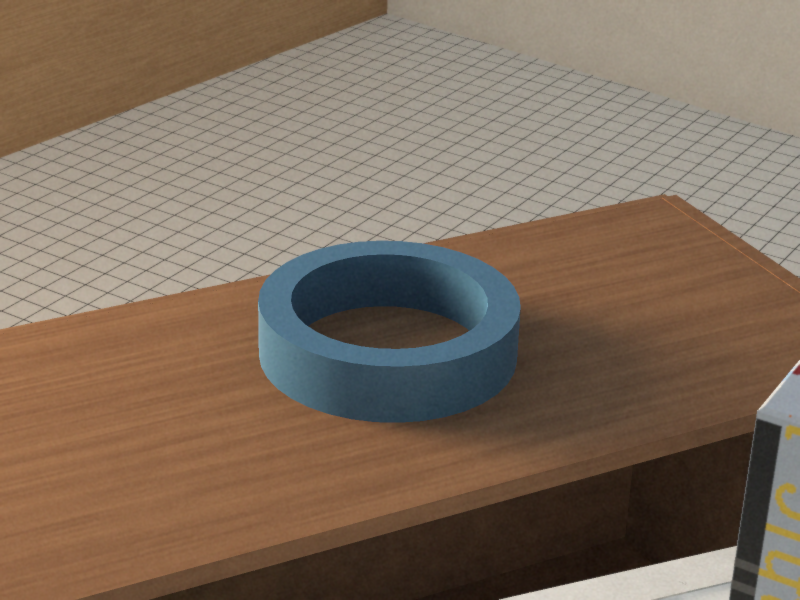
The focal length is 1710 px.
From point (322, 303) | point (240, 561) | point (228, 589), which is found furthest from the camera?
point (228, 589)

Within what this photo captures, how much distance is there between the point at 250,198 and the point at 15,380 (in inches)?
117.14

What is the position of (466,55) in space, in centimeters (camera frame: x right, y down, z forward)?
(17.1, -62.8, 439.5)

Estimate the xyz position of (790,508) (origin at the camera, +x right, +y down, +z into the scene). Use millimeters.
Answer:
(67, 36, 292)

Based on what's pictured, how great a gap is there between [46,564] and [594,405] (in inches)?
8.39

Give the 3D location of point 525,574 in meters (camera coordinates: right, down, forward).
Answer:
(0.064, 0.139, 0.867)

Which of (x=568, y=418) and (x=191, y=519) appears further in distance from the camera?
(x=568, y=418)

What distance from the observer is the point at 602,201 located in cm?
364.1

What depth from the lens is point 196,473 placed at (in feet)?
1.952

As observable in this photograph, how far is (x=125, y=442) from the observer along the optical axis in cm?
61.1

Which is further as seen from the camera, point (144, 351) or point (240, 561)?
point (144, 351)

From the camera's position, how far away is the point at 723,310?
710 mm

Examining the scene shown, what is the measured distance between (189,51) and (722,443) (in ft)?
11.282

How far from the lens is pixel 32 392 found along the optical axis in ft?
2.095

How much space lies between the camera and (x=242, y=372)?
655 millimetres

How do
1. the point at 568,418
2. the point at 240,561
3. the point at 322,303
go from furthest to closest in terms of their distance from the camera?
the point at 322,303, the point at 568,418, the point at 240,561

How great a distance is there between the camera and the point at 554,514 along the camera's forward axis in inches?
34.09

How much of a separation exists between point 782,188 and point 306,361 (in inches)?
127.15

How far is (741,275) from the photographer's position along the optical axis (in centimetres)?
73.8

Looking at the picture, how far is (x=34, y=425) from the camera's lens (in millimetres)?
619

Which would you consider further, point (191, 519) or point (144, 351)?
point (144, 351)

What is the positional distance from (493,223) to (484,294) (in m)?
2.874

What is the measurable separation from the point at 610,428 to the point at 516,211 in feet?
9.752
